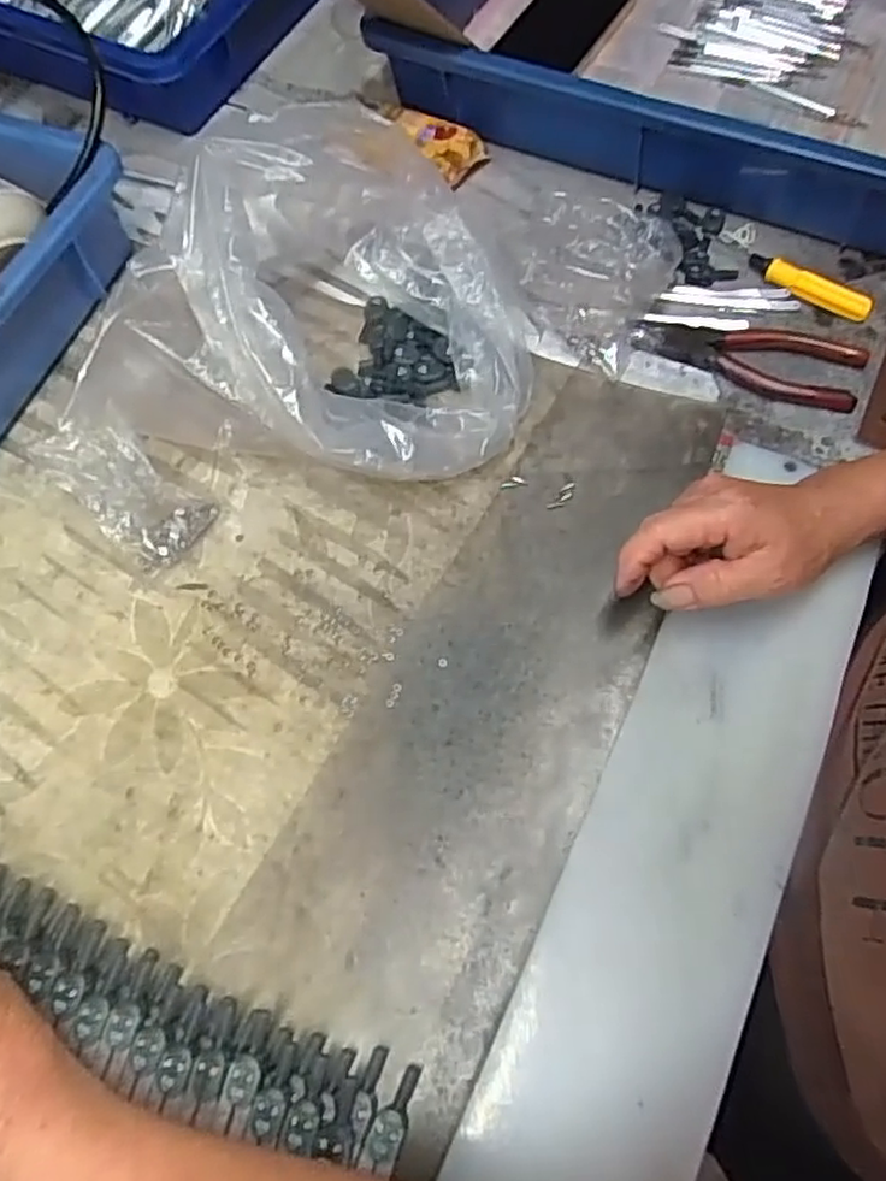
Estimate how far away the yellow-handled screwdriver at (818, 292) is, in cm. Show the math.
Edge pixels: (749, 262), (871, 313)
Real span across the line of sight ≈ 8.6 cm
Span in the image = √((871 − 749)² + (313 − 262)²) = 132 px
Focal length ≈ 820 px
Distance = focal length × real span ÷ span in the image = 820 × 8.6 ÷ 132 = 53.4 cm
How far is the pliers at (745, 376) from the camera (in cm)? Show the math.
Edge pixels: (646, 327), (864, 369)
Real span across the line of sight ≈ 13.9 cm
Span in the image = √((864 − 646)² + (369 − 327)²) = 222 px
Distance = focal length × real span ÷ span in the image = 820 × 13.9 ÷ 222 = 51.3 cm
